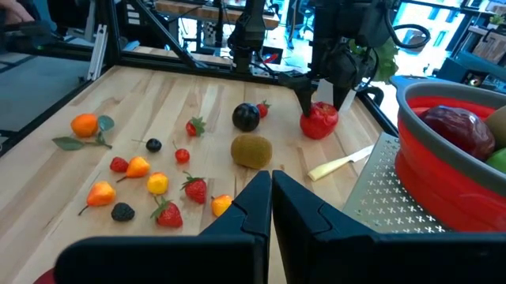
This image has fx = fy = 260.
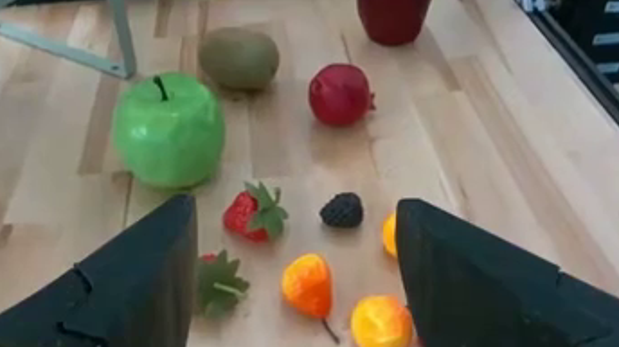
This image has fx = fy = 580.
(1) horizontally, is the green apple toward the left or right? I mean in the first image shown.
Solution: right
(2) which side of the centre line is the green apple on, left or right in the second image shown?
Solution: left
